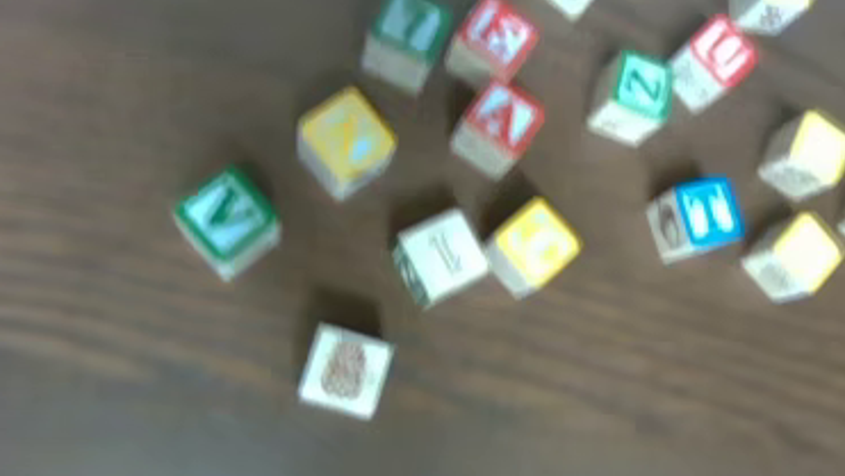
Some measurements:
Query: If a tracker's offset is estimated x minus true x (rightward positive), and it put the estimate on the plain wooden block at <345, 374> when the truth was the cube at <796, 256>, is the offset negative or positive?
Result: negative
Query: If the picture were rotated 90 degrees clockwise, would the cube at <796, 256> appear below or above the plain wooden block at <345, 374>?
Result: below
